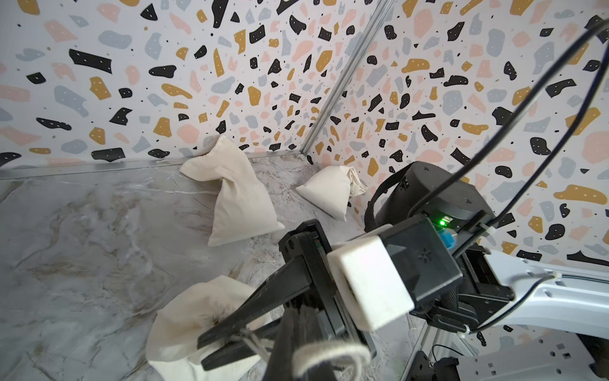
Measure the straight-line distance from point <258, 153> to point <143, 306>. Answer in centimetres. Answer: 52.8
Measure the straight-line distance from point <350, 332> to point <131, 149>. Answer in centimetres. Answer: 58.9
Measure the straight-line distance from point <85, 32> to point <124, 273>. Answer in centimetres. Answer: 36.4
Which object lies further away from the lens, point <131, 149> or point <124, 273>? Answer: point <131, 149>
